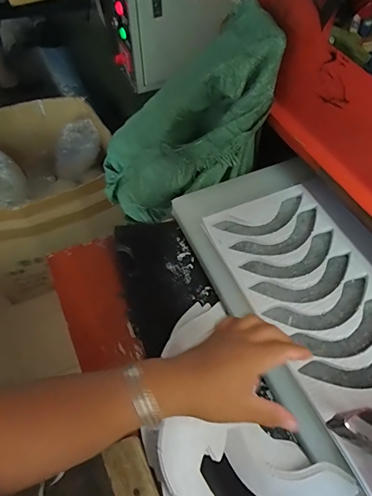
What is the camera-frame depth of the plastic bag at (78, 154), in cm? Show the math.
Edges: (77, 120), (77, 182)
Real size across the view ≈ 28.3 cm
Size in the image = 182 - 120 = 62 px
Focal length ≈ 370 px
Depth = focal length × real size / size in the image = 370 × 28.3 / 62 = 168.9 cm
